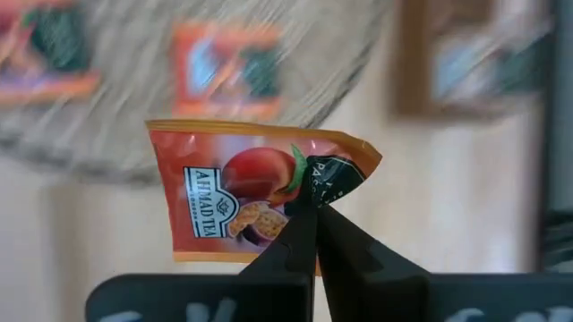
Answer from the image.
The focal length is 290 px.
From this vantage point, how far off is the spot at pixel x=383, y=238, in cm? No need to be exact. 28
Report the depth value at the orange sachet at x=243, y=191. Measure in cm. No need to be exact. 10
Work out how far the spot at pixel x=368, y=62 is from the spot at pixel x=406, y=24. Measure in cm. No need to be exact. 5
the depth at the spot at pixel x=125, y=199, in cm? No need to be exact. 21
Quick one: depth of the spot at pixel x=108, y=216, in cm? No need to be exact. 20
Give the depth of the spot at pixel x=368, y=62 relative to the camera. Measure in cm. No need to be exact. 26
